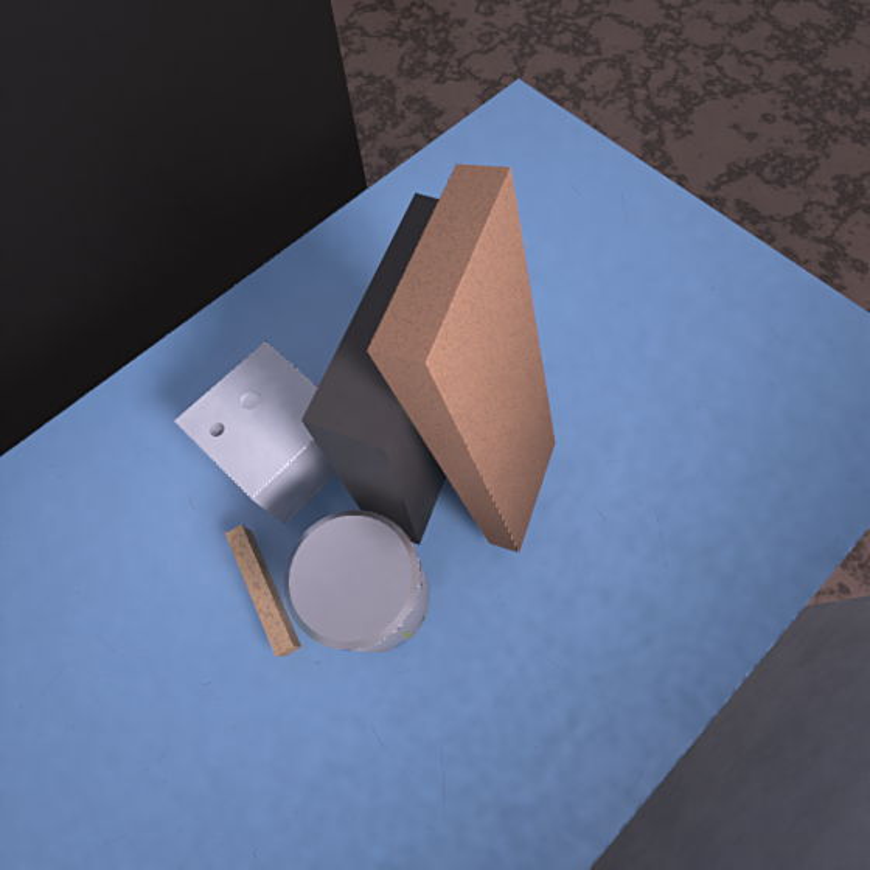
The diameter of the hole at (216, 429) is 0.010 meters.
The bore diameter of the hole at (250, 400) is 0.013 meters.
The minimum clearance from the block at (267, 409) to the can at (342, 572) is 0.052 meters.
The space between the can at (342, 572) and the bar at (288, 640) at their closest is 0.024 meters.
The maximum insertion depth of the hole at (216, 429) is 0.011 meters.
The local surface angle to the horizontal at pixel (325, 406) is 0°.
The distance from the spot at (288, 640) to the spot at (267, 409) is 0.154 meters.
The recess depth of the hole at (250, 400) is 0.004 meters.
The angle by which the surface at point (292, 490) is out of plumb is 0°.
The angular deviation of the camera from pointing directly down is 22°.
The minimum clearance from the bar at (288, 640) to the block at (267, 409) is 0.020 meters.
